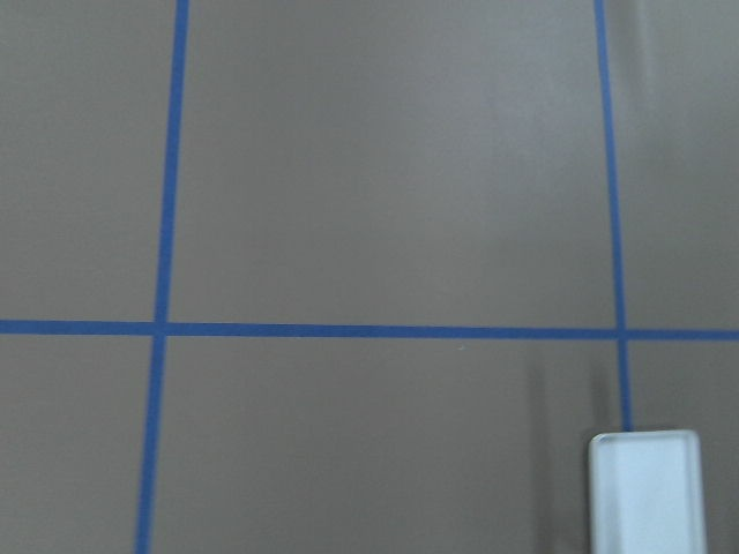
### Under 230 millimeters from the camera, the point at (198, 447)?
no

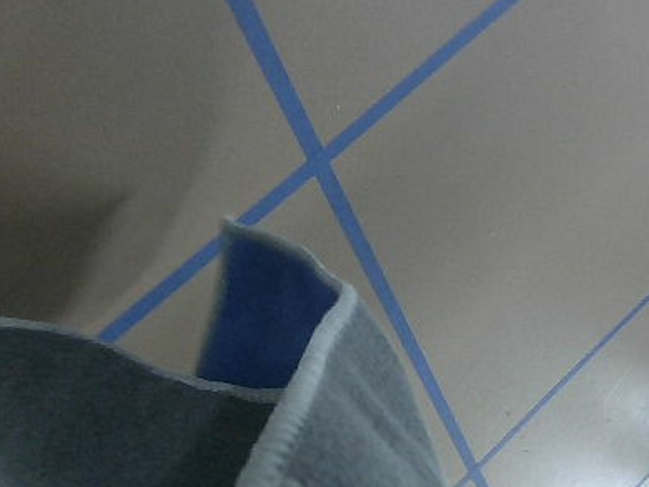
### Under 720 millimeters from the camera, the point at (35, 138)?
yes

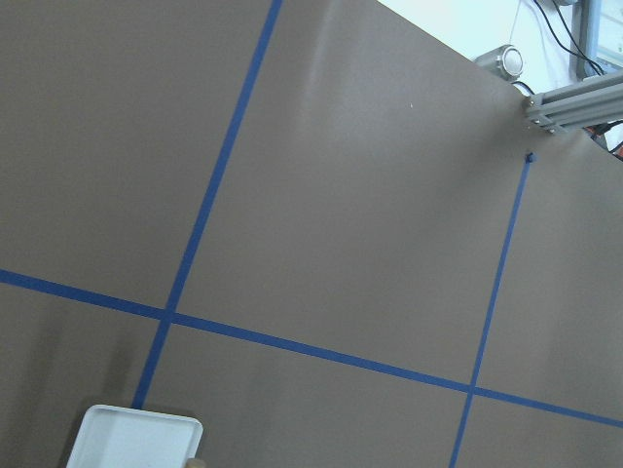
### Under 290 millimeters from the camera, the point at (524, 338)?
no

